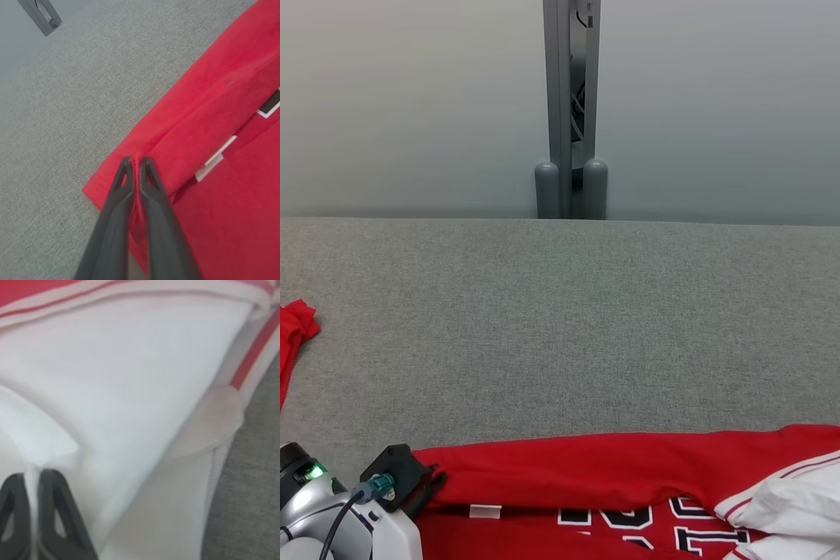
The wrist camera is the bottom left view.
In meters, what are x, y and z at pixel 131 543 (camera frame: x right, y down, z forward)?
(-0.003, 0.035, 0.127)

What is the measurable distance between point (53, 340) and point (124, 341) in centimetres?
2.1

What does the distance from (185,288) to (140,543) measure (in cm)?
7.1

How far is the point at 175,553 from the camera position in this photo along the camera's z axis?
12.8cm

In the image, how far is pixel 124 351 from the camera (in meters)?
0.121

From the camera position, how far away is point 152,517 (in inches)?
5.05

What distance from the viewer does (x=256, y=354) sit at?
0.141 m

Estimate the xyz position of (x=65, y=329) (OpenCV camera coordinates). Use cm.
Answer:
(-2.2, -2.7, 12.6)

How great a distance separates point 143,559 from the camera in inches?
4.97

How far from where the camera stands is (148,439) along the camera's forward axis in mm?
114

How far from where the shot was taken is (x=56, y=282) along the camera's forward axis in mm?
131

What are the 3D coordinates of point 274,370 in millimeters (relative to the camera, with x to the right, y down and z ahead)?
(39, -15, 142)

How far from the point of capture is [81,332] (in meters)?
0.125

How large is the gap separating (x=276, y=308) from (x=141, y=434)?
0.060 metres

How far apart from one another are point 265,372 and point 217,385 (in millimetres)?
16

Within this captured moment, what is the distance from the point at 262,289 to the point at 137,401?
0.042 m

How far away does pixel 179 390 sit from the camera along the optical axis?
0.382 feet
